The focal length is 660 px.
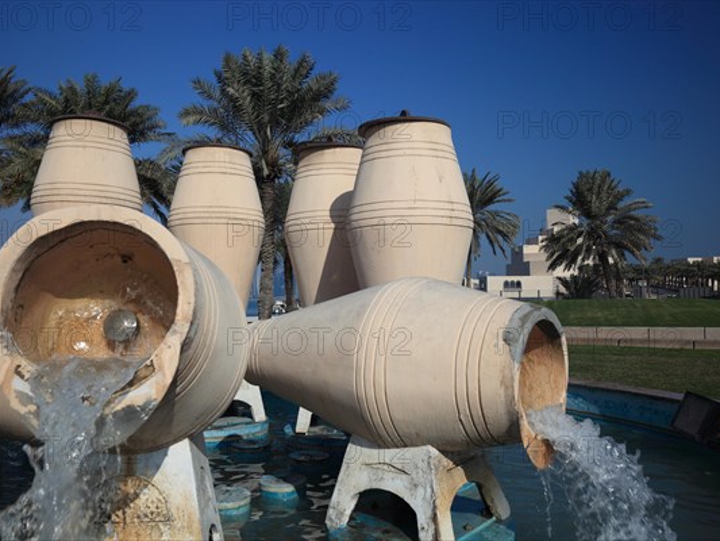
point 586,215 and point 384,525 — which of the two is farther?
point 586,215

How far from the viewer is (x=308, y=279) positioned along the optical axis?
33.7 feet

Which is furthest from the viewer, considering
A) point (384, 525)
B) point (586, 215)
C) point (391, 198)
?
point (586, 215)

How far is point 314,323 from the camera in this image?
7.07m

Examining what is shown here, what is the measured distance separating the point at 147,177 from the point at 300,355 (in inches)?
670

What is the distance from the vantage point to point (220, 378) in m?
5.77

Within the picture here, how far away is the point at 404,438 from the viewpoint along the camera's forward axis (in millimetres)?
6176

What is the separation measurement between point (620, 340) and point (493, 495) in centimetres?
1816

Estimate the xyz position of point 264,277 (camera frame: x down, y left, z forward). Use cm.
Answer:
(25, 322, 2207)

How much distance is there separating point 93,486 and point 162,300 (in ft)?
5.65

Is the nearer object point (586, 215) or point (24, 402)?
point (24, 402)

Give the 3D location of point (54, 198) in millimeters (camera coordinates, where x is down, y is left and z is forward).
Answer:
(-981, 4141, 8918)

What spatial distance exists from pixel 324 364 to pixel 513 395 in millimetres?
2139

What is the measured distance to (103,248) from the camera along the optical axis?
577 cm

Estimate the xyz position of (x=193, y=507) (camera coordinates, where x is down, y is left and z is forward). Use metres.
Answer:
(2.01, 1.41, 5.58)

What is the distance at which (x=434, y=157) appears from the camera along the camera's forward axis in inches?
326

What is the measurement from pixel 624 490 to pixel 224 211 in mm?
6714

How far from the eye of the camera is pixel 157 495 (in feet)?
18.2

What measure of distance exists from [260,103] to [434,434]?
16.1m

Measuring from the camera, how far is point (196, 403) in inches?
215

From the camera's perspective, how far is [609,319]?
27.8m

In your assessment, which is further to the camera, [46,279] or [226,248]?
[226,248]

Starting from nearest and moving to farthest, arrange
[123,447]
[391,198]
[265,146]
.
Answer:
1. [123,447]
2. [391,198]
3. [265,146]
